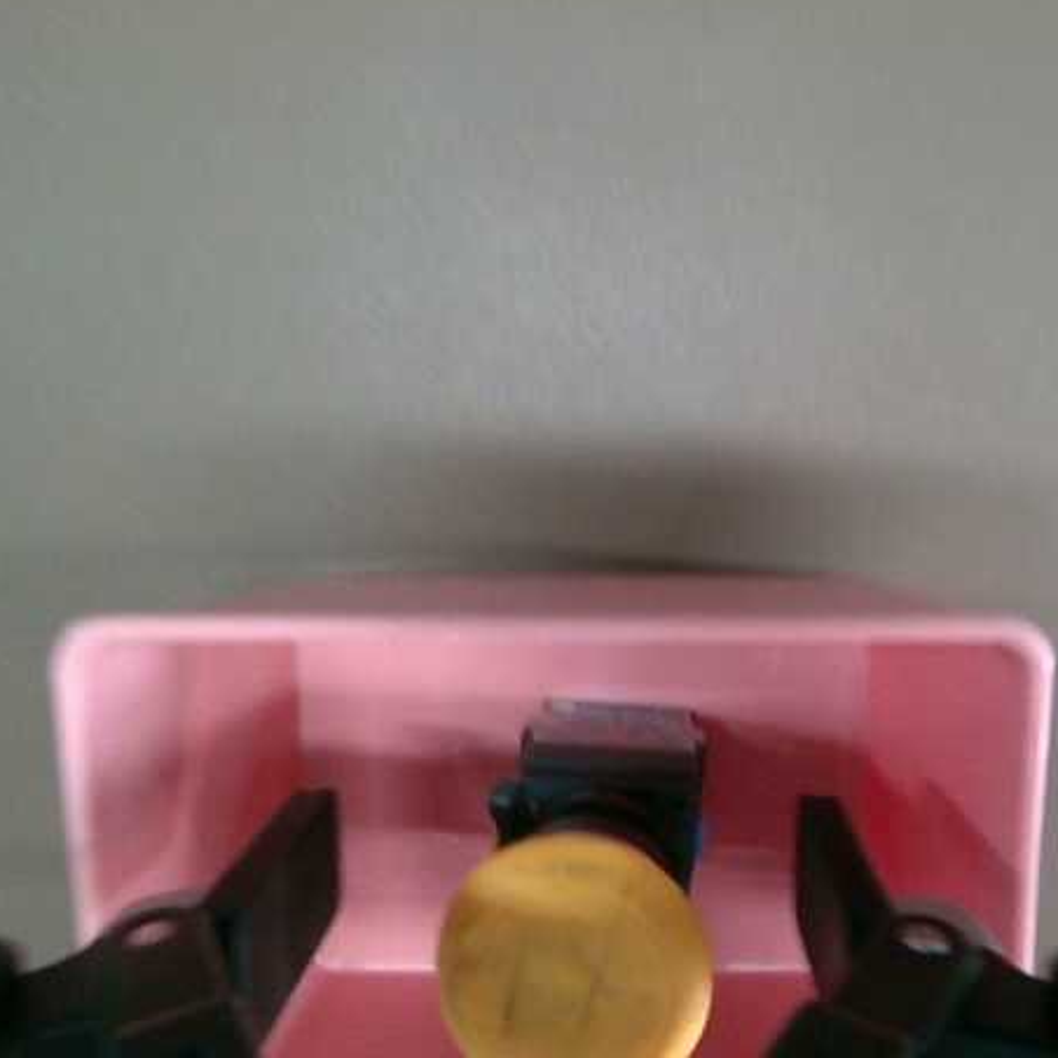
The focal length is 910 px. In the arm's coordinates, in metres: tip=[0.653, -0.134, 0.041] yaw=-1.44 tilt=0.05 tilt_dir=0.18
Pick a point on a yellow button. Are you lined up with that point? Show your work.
Yellow button: at (574, 953)
Spot straight below the gripper: (573, 829)
Gap right in the image ~ 0.003 m
Gap up in the image ~ 0.000 m
Image right, in the arm's axes = (cos(yaw), sin(yaw)) = (cos(-1.44), sin(-1.44)) = (0.130, -0.991)
Image up, in the arm's axes = (-sin(yaw), cos(yaw)) = (0.991, 0.130)
Move = gap right * image right + gap up * image up = 0.003 * (0.130, -0.991) + 0.000 * (0.991, 0.130) = (0.000, -0.003) m
Goal = tip + move = (0.653, -0.134) + (0.000, -0.003) = (0.653, -0.137) m
Length of the move = sqrt(0.000**2 + (-0.003)**2) = 0.003 m
Lined up (within 0.02 m)? 0.003 < 0.02, so yes
